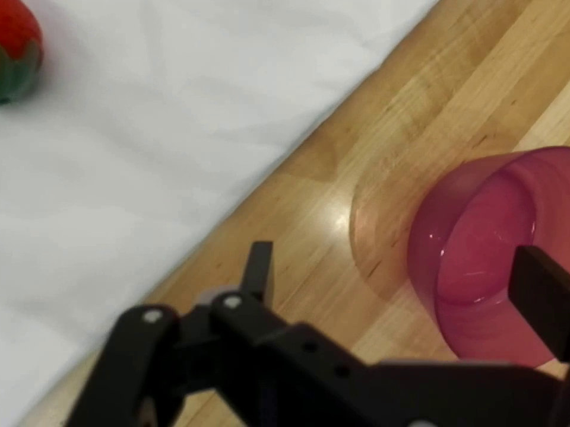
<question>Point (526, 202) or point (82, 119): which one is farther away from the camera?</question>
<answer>point (526, 202)</answer>
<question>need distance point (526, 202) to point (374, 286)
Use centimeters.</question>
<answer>11.0 cm</answer>
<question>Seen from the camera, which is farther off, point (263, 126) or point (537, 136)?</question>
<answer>point (537, 136)</answer>
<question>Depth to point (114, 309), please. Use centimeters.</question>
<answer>20.6 cm</answer>
